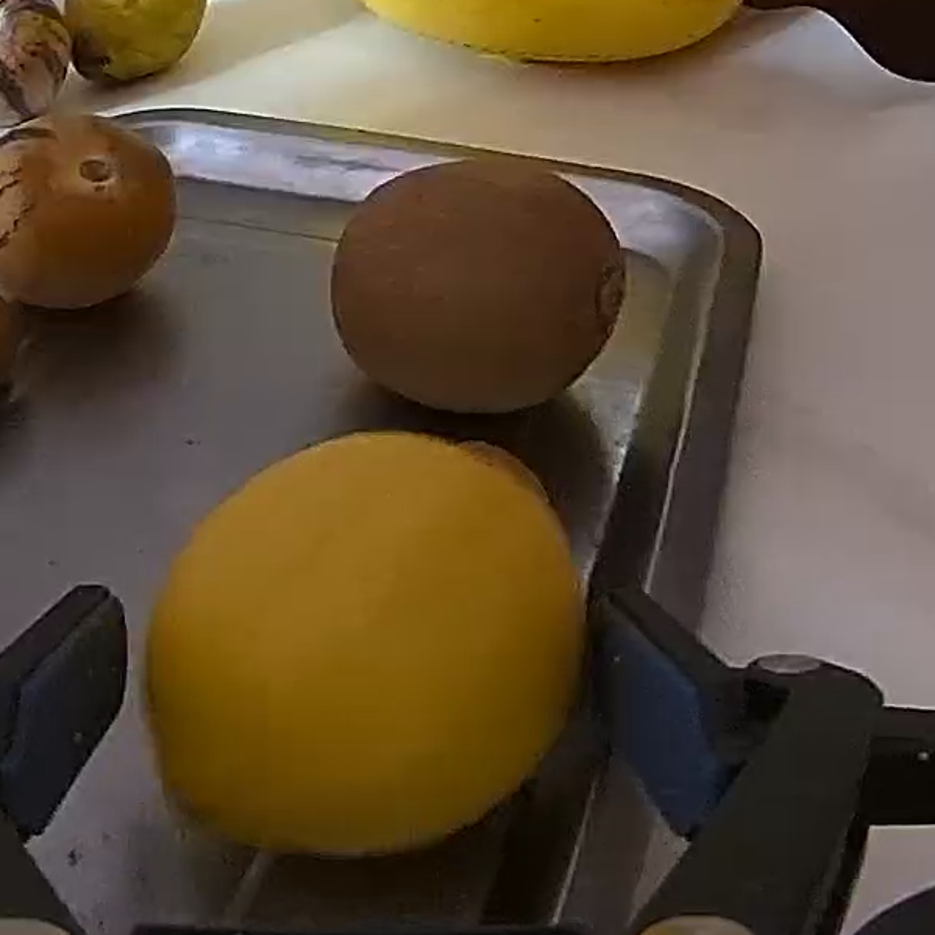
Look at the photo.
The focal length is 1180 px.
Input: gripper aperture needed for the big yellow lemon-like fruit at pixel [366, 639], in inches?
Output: 1.9 in
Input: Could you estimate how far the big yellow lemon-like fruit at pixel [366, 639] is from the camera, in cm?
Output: 11.6 cm
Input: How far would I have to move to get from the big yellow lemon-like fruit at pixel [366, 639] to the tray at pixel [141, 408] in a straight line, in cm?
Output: 14.6 cm
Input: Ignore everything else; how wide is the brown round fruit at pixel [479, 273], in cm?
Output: 6.1 cm
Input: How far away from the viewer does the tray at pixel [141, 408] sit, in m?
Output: 0.253 m
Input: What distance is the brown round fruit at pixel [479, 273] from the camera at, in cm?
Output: 22.7 cm
